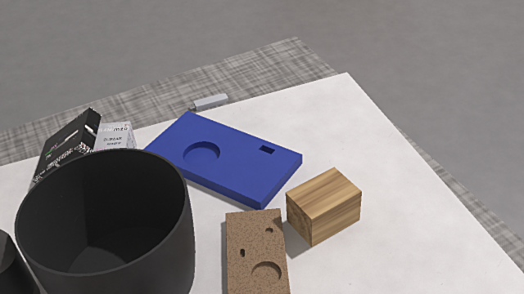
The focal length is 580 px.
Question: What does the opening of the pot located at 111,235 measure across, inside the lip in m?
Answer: approx. 0.132 m

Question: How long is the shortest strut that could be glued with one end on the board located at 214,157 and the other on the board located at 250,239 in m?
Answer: approx. 0.006 m

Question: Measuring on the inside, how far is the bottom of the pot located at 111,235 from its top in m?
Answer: approx. 0.095 m

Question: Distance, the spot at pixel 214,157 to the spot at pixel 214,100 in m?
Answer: approx. 0.103 m

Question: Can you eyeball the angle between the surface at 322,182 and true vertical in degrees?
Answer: approx. 90°

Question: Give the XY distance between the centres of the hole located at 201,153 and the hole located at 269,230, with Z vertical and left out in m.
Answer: approx. 0.131 m

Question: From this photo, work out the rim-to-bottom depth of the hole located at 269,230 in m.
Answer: approx. 0.004 m

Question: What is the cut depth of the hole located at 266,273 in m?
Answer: approx. 0.005 m

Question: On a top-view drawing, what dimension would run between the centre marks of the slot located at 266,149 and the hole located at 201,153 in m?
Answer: approx. 0.071 m

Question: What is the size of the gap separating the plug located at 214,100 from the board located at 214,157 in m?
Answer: approx. 0.015 m

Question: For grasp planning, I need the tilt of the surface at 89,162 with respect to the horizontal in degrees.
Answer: approx. 90°

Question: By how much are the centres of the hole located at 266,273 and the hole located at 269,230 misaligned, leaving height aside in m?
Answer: approx. 0.048 m

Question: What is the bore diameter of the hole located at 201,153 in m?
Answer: approx. 0.041 m

